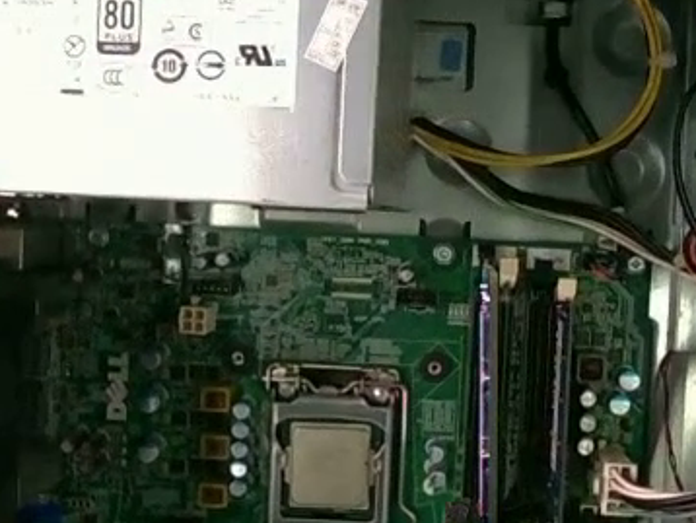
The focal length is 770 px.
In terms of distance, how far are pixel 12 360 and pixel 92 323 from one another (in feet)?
0.18

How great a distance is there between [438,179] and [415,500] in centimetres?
12.3

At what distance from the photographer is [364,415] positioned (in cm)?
29.1

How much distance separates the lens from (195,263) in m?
0.29

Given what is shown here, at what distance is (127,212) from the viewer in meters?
0.31

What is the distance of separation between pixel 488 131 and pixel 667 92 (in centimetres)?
7.1

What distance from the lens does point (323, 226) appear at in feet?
0.98

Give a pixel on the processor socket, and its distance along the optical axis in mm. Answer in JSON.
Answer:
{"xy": [335, 457], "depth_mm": 293}

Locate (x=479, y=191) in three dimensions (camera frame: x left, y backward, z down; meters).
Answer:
(-0.051, -0.296, -0.027)

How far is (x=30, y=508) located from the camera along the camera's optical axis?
311mm

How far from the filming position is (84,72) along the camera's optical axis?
157 mm

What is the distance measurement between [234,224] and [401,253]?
6.6 cm

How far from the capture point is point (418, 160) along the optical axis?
29.9 centimetres

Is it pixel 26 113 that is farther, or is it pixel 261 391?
pixel 261 391

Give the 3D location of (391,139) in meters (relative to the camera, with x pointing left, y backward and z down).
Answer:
(-0.011, -0.192, -0.031)

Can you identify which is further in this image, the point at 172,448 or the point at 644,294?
the point at 172,448

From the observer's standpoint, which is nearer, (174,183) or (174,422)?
(174,183)

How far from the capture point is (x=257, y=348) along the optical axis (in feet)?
0.99
